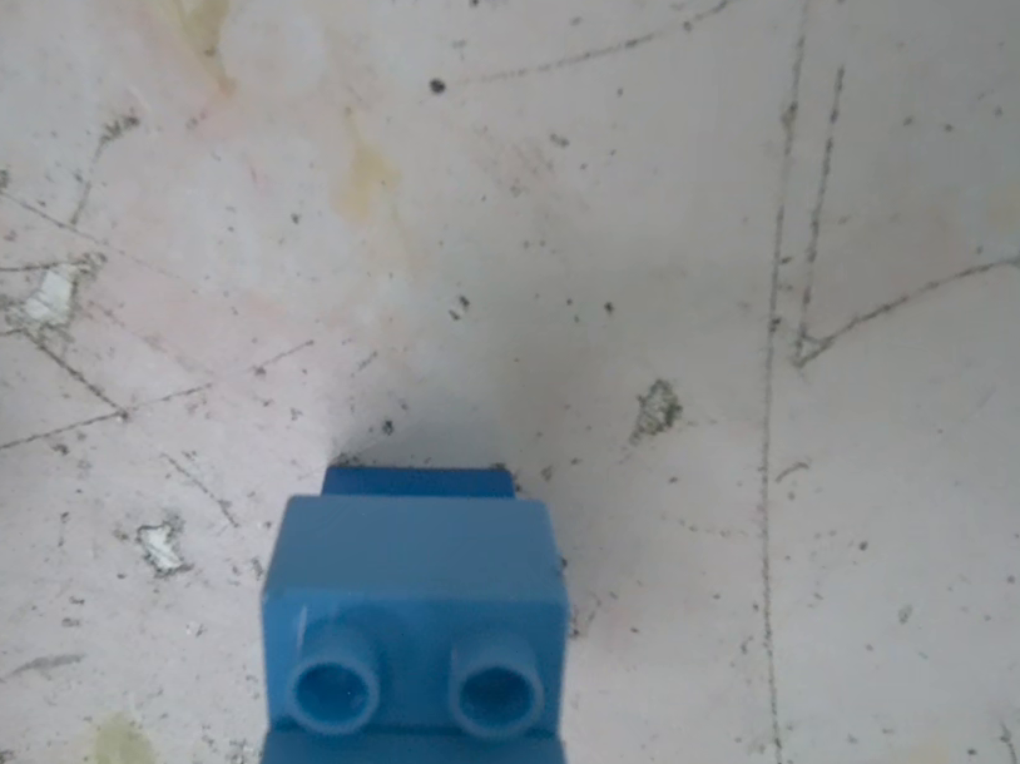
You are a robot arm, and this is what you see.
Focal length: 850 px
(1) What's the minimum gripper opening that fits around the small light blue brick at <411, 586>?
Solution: 3.1 centimetres
